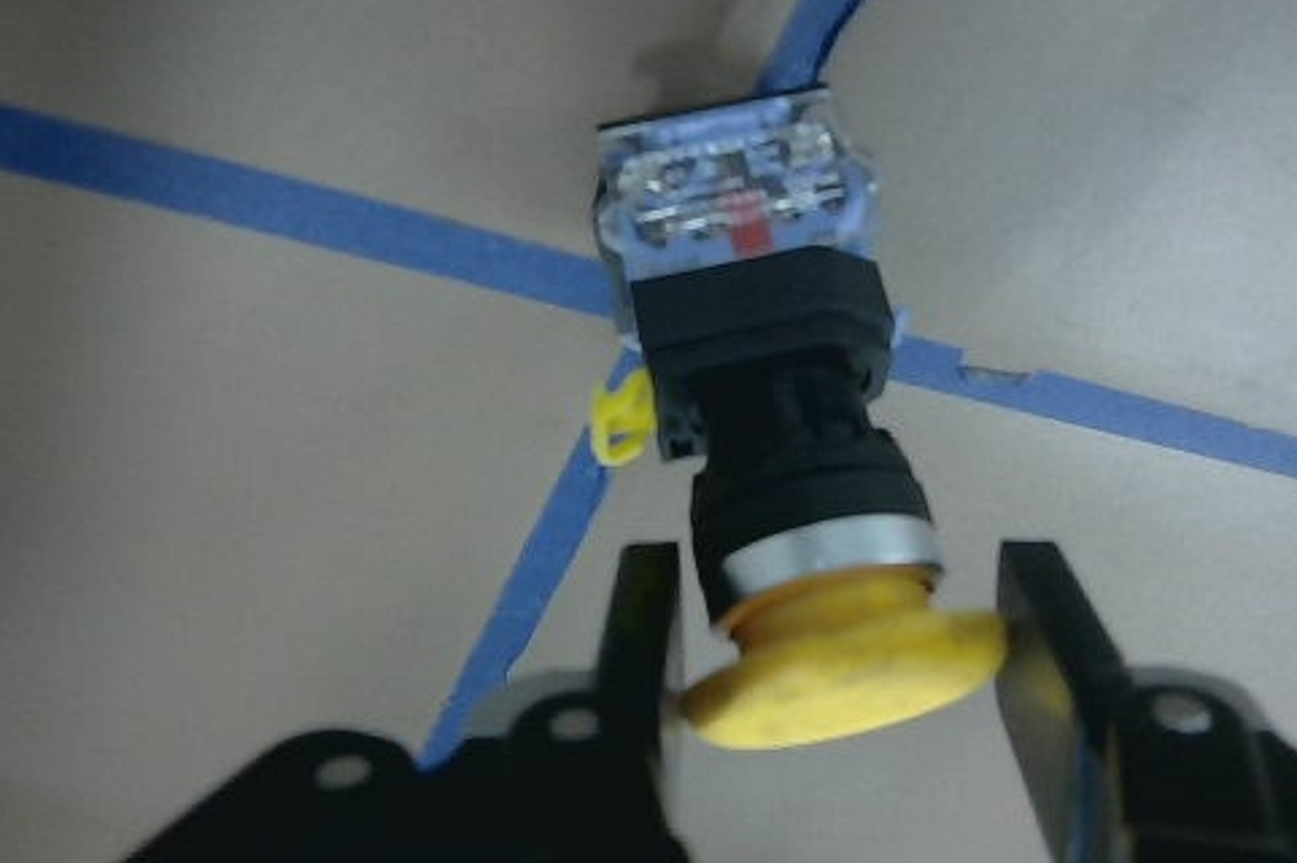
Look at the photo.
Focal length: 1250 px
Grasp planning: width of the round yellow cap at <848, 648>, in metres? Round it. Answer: 0.02 m.
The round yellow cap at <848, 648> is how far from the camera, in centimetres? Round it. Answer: 13 cm.
